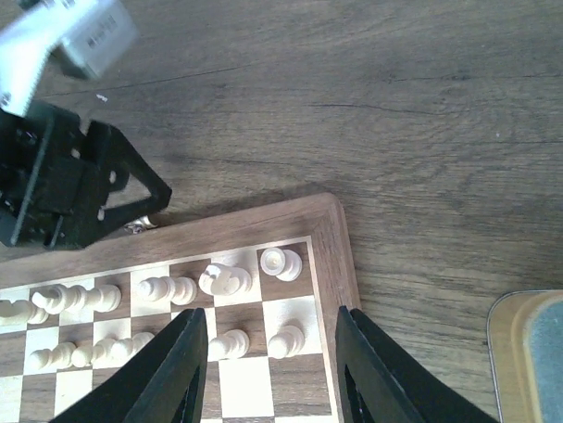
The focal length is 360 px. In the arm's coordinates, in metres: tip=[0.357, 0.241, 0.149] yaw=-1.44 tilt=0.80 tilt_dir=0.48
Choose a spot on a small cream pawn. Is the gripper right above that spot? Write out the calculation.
Small cream pawn: pixel (288, 341)
Where the gripper would land: (344, 320)
Gap right in the picture ≈ -0.024 m
Gap up in the picture ≈ -0.010 m
Picture right, in the arm's axes = (cos(yaw), sin(yaw)) = (cos(-1.44), sin(-1.44)) = (0.130, -0.991)
Picture up, in the arm's axes = (-sin(yaw), cos(yaw)) = (0.991, 0.130)
Move = gap right · picture right + gap up · picture up = -0.024 · (0.130, -0.991) + (-0.010) · (0.991, 0.130) = (-0.013, 0.022) m
New position = tip + move = (0.357, 0.241) + (-0.013, 0.022) = (0.344, 0.263) m
Distance to move = √((-0.013)² + 0.022²) = 0.026 m
Lined up (within 0.02 m)? 0.026 ≥ 0.02, so no
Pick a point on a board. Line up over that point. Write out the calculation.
Board: pixel (288, 390)
Where the gripper would land: (344, 320)
Gap right in the picture ≈ -0.029 m
Gap up in the picture ≈ -0.035 m
Picture right, in the arm's axes = (cos(yaw), sin(yaw)) = (cos(-1.44), sin(-1.44)) = (0.130, -0.991)
Picture up, in the arm's axes = (-sin(yaw), cos(yaw)) = (0.991, 0.130)
Move = gap right · picture right + gap up · picture up = -0.029 · (0.130, -0.991) + (-0.035) · (0.991, 0.130) = (-0.038, 0.024) m
New position = tip + move = (0.357, 0.241) + (-0.038, 0.024) = (0.319, 0.265) m
Distance to move = √((-0.038)² + 0.024²) = 0.045 m
Lined up before moving (within 0.02 m)? 0.045 ≥ 0.02, so no
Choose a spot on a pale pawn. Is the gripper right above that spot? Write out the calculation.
Pale pawn: pixel (179, 290)
Where the gripper would land: (344, 320)
Gap right in the picture ≈ -0.092 m
Gap up in the picture ≈ 0.017 m
Picture right, in the arm's axes = (cos(yaw), sin(yaw)) = (cos(-1.44), sin(-1.44)) = (0.130, -0.991)
Picture up, in the arm's axes = (-sin(yaw), cos(yaw)) = (0.991, 0.130)
Move = gap right · picture right + gap up · picture up = -0.092 · (0.130, -0.991) + 0.017 · (0.991, 0.130) = (0.005, 0.093) m
New position = tip + move = (0.357, 0.241) + (0.005, 0.093) = (0.362, 0.334) m
Distance to move = √(0.005² + 0.093²) = 0.093 m
Lined up (within 0.02 m)? 0.093 ≥ 0.02, so no
